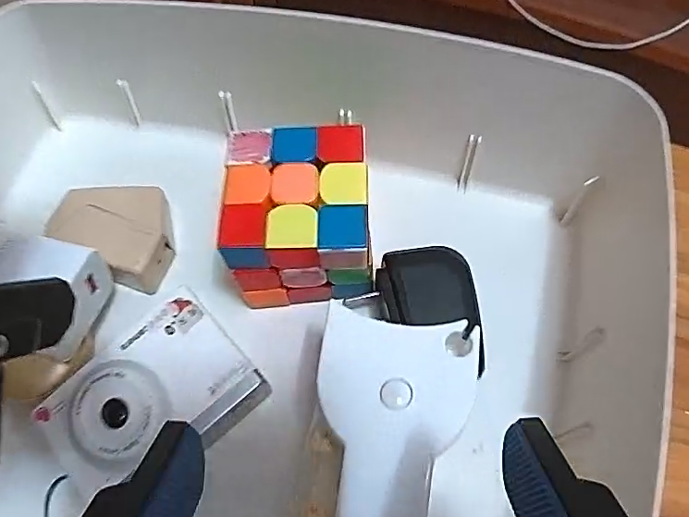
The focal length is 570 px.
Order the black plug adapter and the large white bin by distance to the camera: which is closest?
The large white bin.
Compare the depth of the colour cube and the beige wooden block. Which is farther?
The beige wooden block.
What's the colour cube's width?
5 centimeters.
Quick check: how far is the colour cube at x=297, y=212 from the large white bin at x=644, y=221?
12 centimeters.
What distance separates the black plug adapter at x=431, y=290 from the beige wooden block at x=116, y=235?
13 centimeters.
